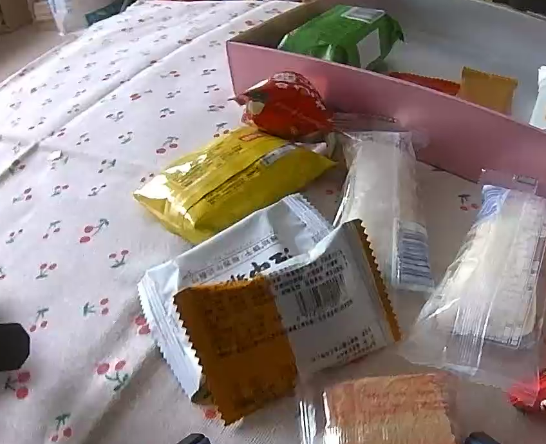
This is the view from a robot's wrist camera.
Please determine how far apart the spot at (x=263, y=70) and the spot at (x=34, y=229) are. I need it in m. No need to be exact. 0.16m
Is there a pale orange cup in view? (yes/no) no
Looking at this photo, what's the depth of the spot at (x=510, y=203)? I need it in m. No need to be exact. 0.19m
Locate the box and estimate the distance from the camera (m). (x=440, y=125), 0.23m
